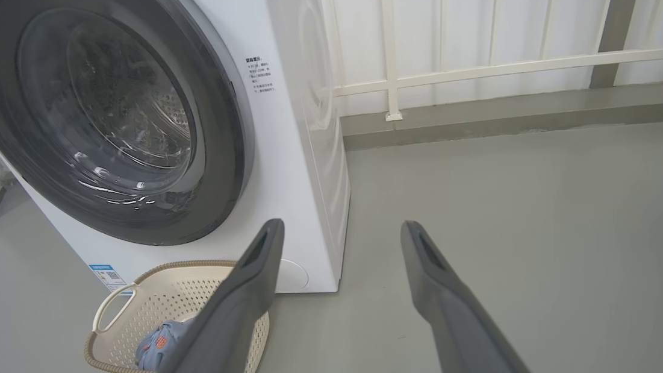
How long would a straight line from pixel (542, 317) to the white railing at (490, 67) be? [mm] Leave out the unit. 874
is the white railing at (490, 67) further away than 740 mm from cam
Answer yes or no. yes
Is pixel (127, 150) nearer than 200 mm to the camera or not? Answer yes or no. no
